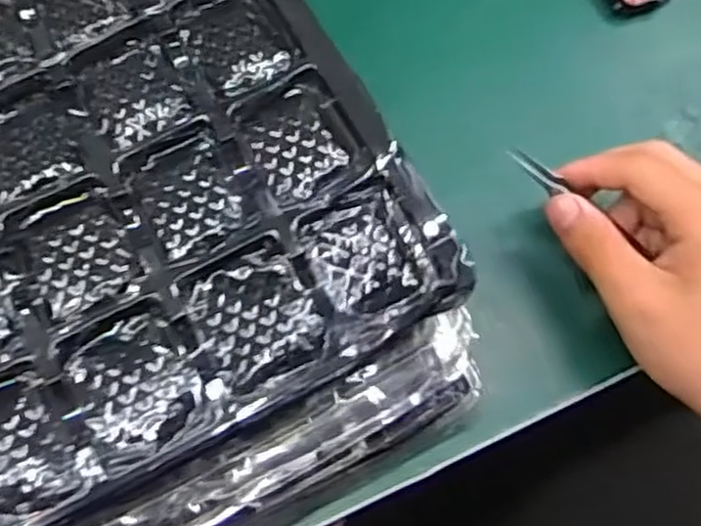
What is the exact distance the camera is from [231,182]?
307mm

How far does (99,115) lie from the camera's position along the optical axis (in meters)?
0.313

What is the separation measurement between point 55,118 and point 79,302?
0.272ft

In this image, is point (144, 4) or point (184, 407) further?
point (144, 4)

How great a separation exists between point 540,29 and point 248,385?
300 mm

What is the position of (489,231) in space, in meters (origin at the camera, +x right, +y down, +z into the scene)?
(0.077, -0.019, 0.448)

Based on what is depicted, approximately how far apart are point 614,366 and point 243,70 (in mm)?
237

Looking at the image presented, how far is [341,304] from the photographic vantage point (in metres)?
0.296

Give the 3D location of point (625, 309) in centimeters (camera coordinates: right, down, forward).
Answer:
(12.1, 2.0, 36.2)

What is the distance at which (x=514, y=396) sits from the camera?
403mm

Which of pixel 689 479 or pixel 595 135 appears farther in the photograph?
pixel 689 479

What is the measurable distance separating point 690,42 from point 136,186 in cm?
33.9

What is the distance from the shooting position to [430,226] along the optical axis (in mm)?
298

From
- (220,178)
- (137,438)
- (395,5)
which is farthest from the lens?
(395,5)

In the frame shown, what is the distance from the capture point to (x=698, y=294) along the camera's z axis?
1.153 feet

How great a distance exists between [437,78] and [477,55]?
0.090ft

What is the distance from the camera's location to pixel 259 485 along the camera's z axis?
322 millimetres

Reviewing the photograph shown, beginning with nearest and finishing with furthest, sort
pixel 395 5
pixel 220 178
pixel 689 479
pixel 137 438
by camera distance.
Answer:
pixel 137 438
pixel 220 178
pixel 395 5
pixel 689 479

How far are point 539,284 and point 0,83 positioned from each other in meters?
0.292

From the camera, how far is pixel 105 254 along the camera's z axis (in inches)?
11.53

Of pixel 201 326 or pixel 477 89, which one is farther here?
pixel 477 89

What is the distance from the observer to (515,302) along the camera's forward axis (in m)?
0.439

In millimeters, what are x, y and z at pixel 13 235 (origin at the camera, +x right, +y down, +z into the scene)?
(-134, -11, 293)
